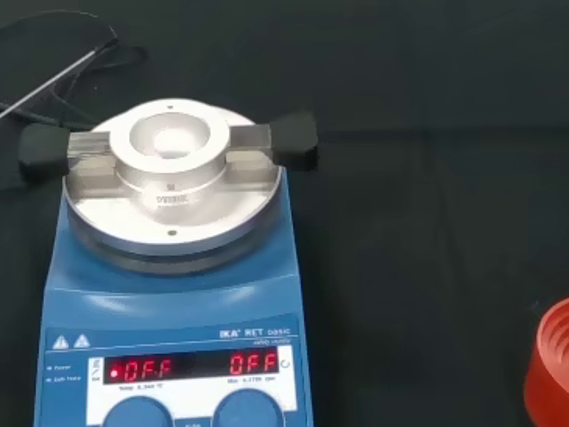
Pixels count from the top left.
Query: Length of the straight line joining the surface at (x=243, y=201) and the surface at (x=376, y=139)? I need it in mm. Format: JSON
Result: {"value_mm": 210}
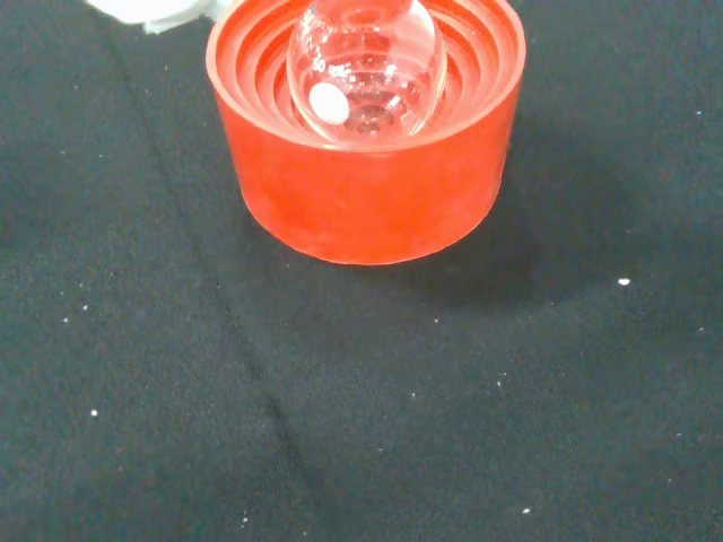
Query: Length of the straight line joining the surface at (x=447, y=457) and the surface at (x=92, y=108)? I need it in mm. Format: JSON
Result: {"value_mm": 191}
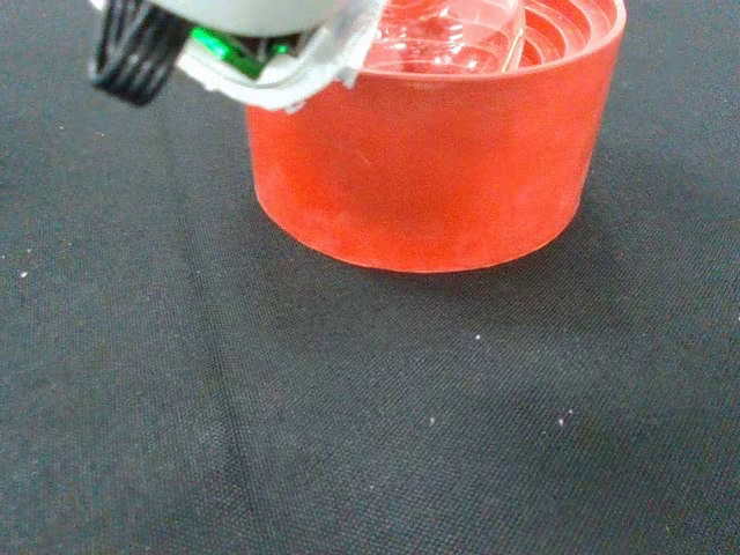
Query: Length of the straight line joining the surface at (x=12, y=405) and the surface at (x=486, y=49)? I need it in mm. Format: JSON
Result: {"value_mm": 130}
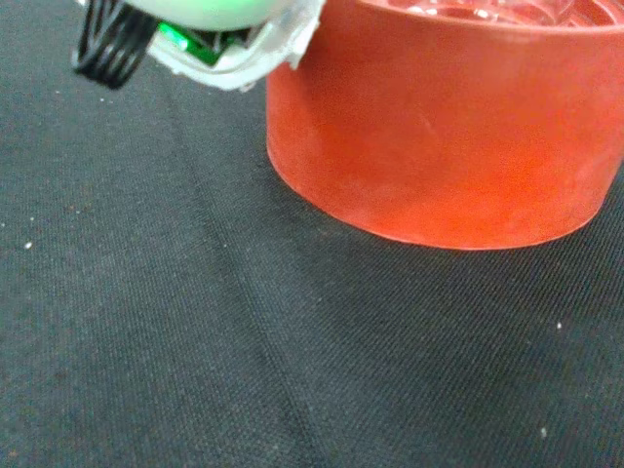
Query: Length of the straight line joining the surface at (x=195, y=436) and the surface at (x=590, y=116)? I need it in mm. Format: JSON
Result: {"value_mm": 93}
